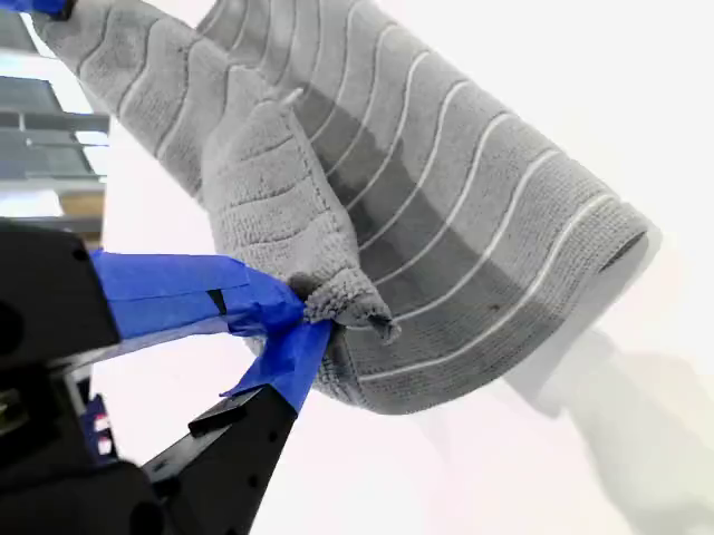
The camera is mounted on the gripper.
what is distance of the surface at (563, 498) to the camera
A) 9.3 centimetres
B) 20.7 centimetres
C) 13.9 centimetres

B)

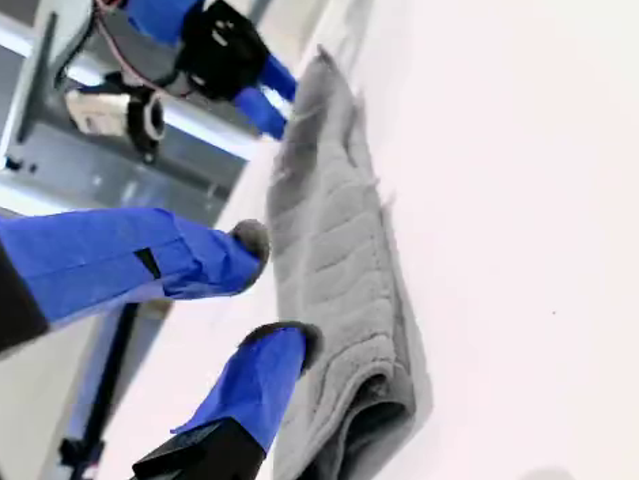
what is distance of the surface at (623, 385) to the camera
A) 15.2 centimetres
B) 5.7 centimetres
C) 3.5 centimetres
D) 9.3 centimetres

A)

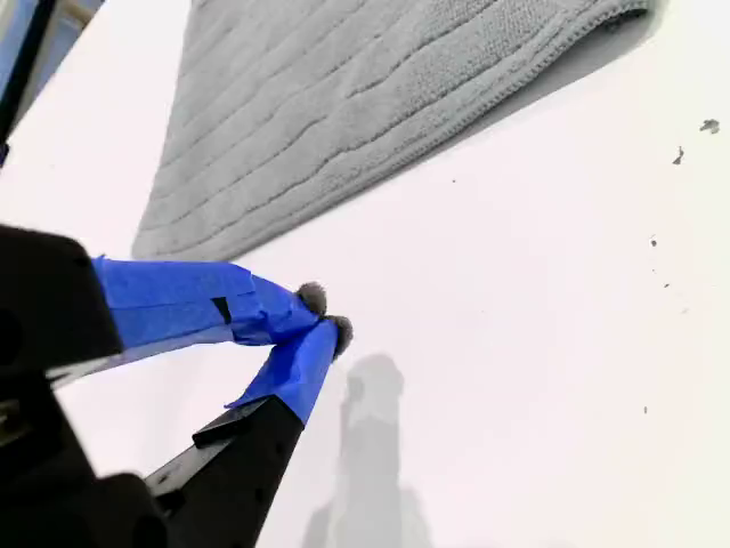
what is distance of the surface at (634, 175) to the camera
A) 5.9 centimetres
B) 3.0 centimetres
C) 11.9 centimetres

C)

